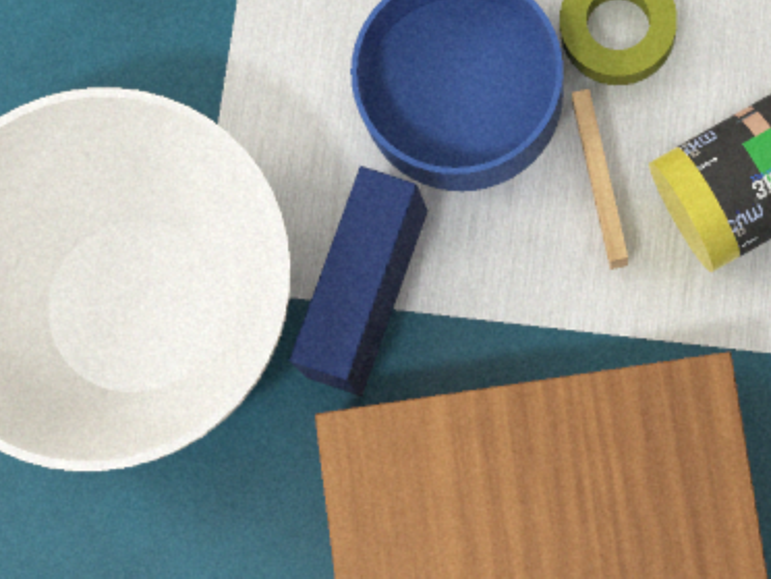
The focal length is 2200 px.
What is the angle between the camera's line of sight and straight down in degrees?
11
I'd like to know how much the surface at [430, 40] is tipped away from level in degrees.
0
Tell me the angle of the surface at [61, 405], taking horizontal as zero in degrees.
56
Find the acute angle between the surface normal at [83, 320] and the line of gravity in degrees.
0
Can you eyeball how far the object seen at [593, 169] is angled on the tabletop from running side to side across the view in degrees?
78
